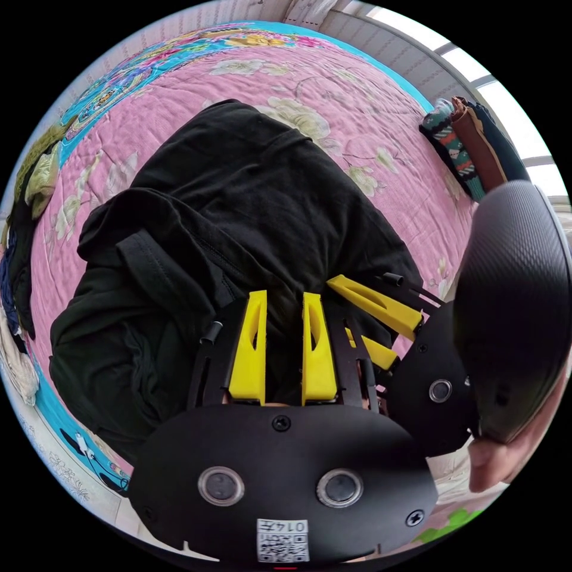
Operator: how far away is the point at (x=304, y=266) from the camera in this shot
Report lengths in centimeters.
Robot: 19.1
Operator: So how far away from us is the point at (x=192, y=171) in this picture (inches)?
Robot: 6.3
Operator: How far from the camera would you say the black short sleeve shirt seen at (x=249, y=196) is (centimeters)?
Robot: 17.9
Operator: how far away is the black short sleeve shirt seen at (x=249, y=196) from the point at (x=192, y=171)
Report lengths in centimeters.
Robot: 8.9
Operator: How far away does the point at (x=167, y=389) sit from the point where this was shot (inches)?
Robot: 6.1
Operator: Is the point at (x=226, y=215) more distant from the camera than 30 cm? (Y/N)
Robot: N.
